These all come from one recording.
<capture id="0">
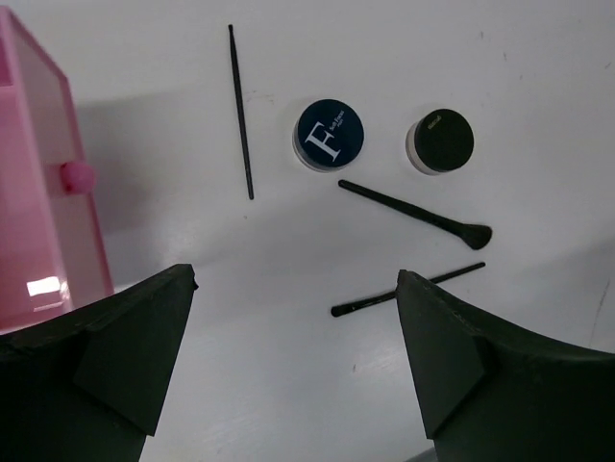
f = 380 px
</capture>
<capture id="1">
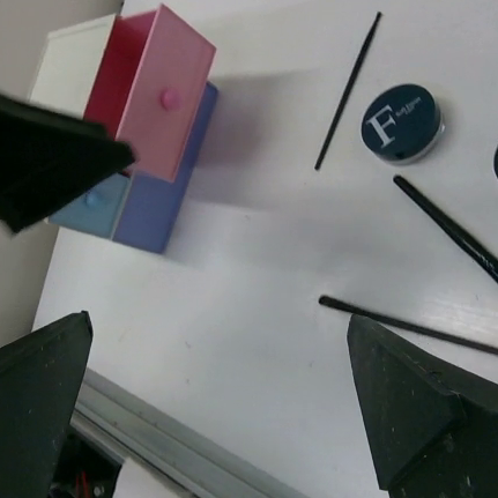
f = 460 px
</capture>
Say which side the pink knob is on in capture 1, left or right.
left
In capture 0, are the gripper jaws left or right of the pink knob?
right
